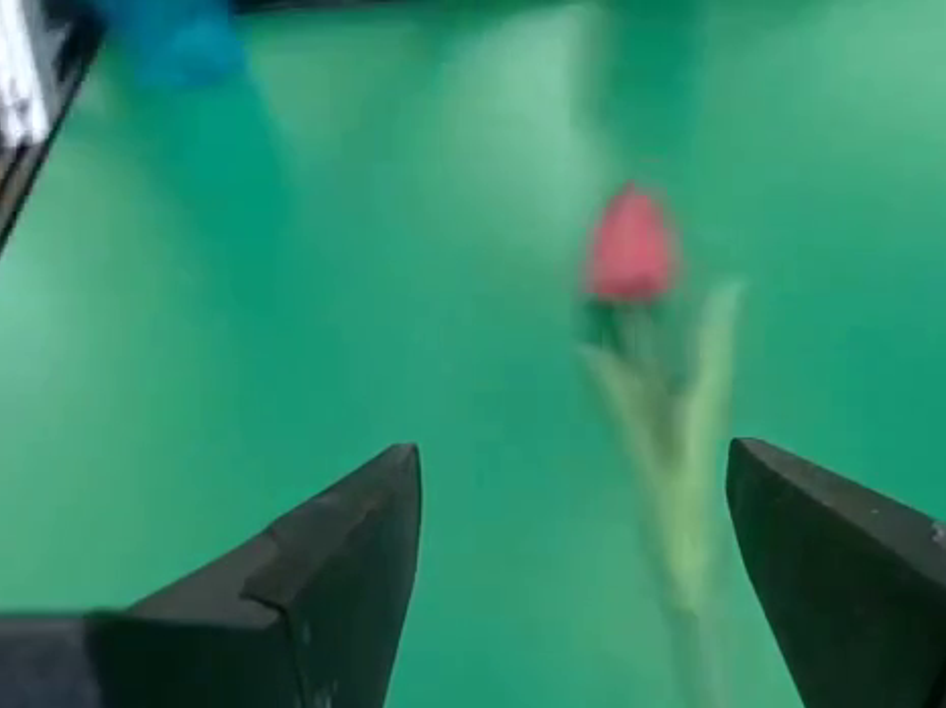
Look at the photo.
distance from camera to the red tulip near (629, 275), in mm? It's roughly 273 mm from the lens.
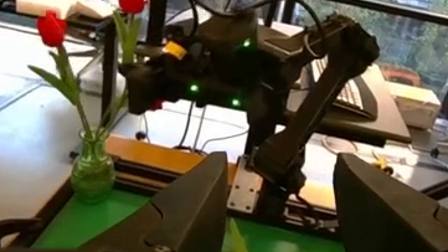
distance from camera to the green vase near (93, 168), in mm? It's roughly 687 mm from the lens.
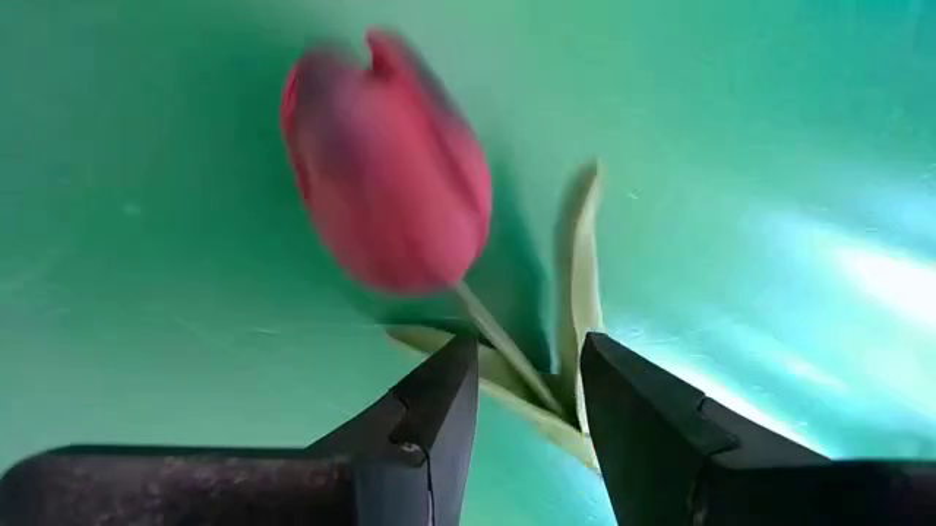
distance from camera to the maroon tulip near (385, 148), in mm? It's roughly 91 mm from the lens.
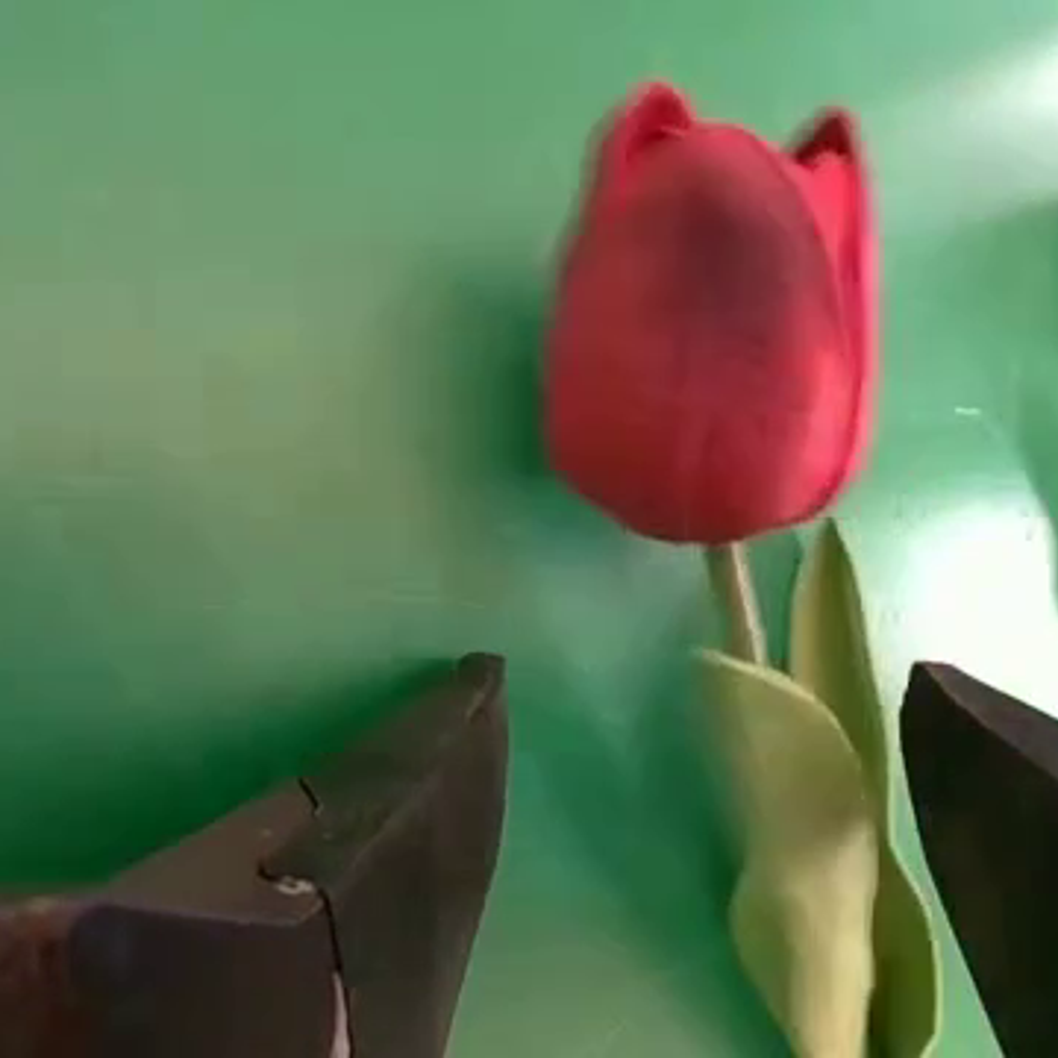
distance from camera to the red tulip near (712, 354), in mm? It's roughly 93 mm from the lens.
